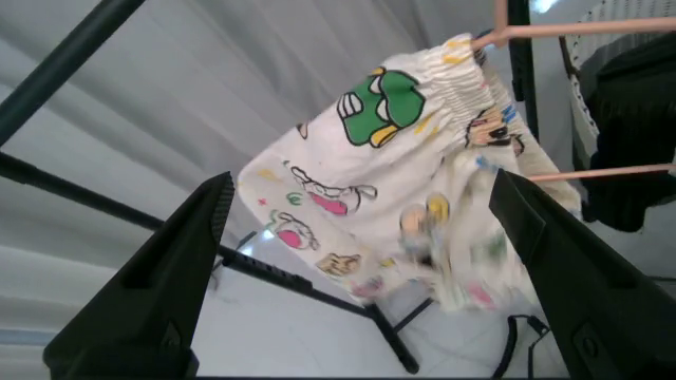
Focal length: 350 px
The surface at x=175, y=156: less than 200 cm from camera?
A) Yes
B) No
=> A)
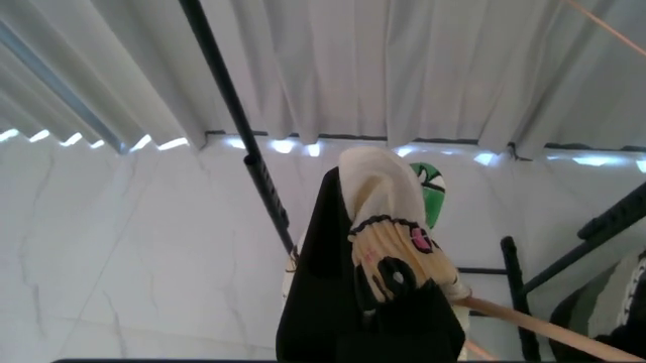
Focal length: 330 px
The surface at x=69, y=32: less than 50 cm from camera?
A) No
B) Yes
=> A)
